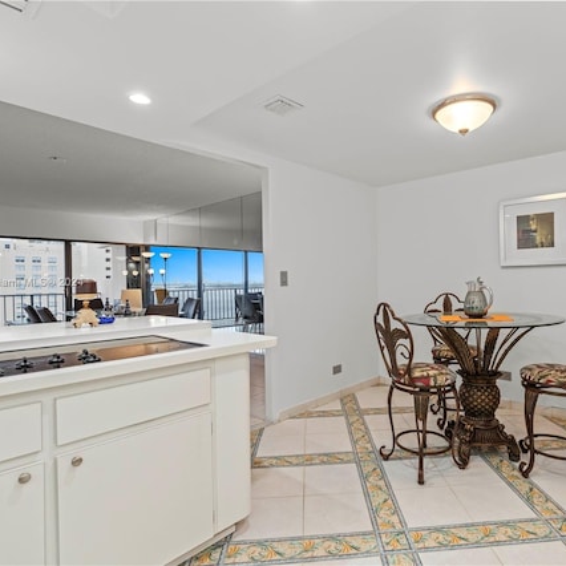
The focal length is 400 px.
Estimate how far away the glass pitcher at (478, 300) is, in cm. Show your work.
Opposite edges: (478, 277), (478, 318)
Real span ≈ 27.2 cm
Apparent span = 318 − 277 = 41 px
Distance = focal length × real span ÷ apparent span = 400 × 27.2 ÷ 41 = 265.4 cm
